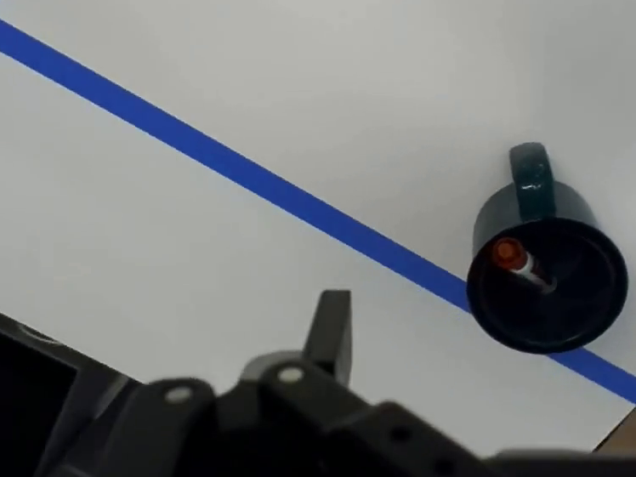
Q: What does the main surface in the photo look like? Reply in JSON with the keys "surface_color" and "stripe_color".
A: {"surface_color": "white", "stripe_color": "blue"}
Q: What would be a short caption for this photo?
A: Marker in a dark mug
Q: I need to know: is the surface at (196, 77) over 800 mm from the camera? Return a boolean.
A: false
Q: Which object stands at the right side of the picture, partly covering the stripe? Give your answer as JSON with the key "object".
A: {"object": "mug"}
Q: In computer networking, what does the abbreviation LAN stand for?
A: Local area network
